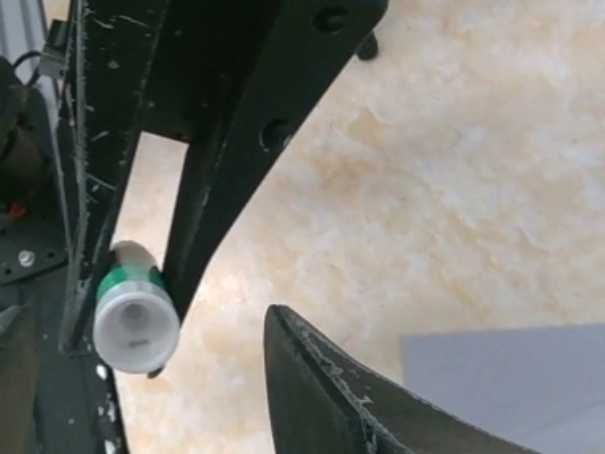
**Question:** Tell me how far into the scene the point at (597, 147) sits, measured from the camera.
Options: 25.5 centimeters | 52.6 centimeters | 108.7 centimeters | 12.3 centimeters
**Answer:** 52.6 centimeters

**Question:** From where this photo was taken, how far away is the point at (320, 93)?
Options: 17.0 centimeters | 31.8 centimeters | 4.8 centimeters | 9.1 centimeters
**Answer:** 17.0 centimeters

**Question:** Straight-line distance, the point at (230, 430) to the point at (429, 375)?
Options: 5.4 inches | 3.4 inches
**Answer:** 5.4 inches

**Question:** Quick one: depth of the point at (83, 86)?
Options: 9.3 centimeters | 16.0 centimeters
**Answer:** 16.0 centimeters

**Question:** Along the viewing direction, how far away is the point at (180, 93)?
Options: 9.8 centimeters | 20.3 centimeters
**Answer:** 20.3 centimeters

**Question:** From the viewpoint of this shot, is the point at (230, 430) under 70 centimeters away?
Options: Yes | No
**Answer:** Yes

